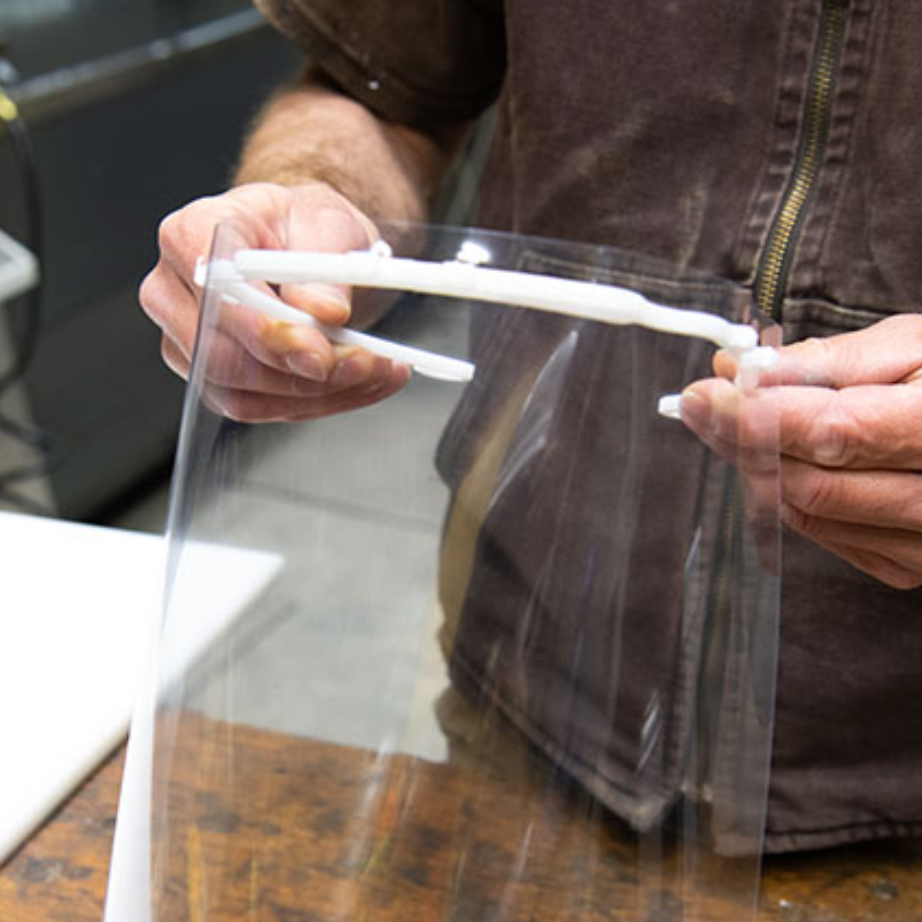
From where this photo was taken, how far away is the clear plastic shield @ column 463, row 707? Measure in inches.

23 in.

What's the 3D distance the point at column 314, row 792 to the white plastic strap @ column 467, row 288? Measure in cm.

19 cm.

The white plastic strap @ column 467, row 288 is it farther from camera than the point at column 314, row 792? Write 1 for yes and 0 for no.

0

